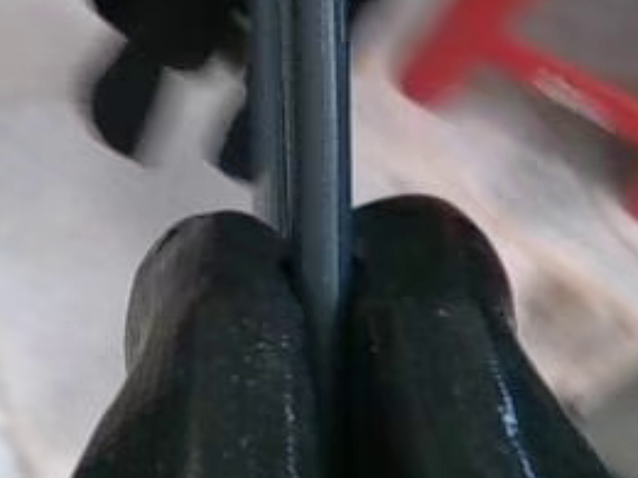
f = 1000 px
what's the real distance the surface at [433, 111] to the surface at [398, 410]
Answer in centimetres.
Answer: Just about 104.8 centimetres.
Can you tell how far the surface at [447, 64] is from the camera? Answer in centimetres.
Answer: Its depth is about 103.6 centimetres.
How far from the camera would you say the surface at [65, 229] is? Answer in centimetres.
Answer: Roughly 90.2 centimetres from the viewpoint.
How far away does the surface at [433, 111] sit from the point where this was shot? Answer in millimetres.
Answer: About 1095 millimetres.
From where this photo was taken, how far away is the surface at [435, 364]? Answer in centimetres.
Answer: It's about 6.7 centimetres away.
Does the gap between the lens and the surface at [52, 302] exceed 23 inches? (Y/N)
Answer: Y
